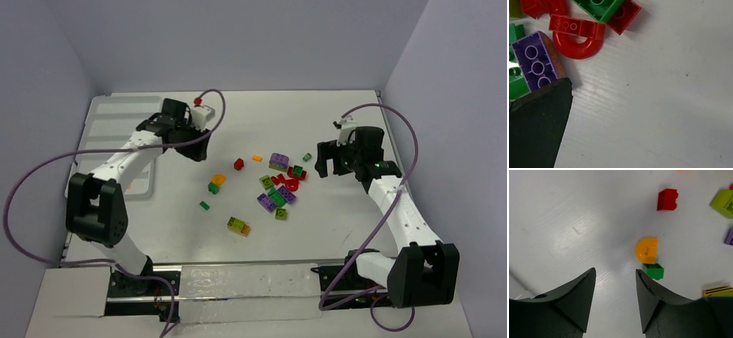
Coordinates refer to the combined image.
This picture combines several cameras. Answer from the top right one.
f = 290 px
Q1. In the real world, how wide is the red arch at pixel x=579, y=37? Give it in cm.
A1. 4.8 centimetres

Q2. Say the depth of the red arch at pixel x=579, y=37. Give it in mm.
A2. 289 millimetres

